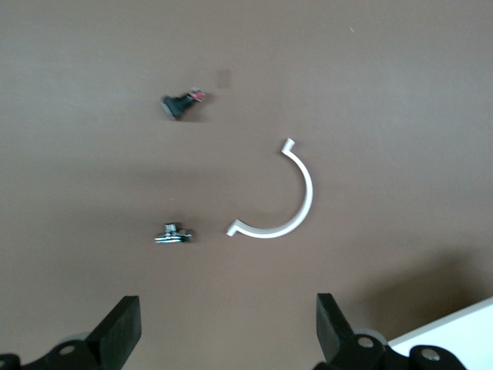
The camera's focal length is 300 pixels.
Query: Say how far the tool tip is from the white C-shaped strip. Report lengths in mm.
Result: 353
